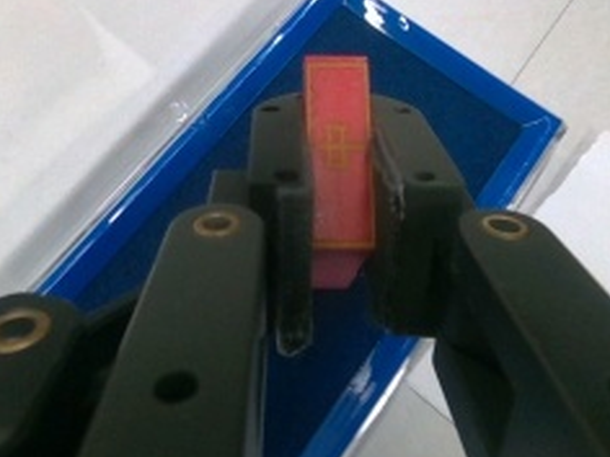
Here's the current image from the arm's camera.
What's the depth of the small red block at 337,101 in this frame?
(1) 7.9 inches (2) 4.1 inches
2
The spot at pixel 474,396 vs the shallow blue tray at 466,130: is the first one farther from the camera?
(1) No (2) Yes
1
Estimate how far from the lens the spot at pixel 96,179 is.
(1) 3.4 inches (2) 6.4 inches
2
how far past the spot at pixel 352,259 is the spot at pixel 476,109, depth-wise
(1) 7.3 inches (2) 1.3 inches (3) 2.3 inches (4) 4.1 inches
3
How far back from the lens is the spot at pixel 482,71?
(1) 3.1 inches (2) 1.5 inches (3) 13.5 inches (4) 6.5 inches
4
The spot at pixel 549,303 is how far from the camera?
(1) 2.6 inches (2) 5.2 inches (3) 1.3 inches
1
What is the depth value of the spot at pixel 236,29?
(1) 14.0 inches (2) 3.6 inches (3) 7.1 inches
3
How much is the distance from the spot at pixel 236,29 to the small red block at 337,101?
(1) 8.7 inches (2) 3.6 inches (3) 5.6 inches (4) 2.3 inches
2
